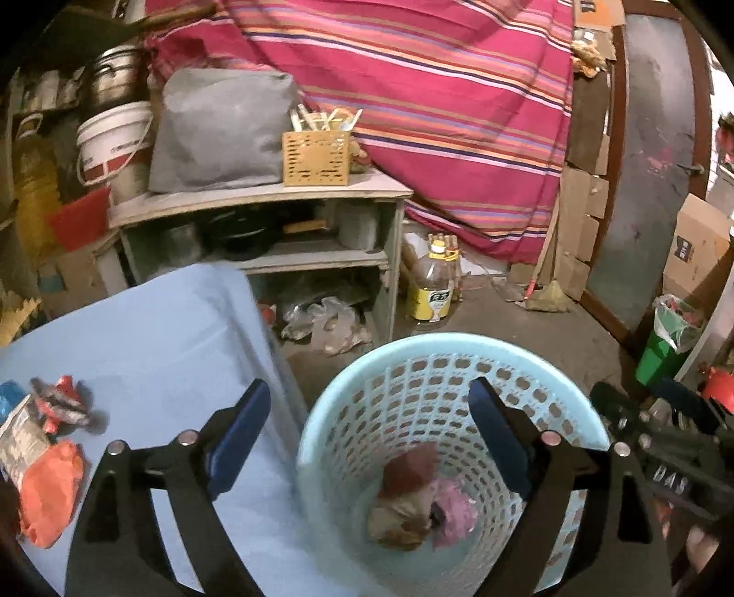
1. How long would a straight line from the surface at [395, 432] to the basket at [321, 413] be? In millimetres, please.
Roughly 166 mm in a straight line.
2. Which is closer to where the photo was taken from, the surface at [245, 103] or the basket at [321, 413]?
The basket at [321, 413] is nearer.
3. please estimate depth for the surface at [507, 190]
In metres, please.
The depth is 1.067 m.
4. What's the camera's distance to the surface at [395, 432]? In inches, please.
I'd estimate 12.4 in.
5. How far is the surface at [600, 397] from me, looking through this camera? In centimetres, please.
That's 11.7 cm.
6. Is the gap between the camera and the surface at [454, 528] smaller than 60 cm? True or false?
true
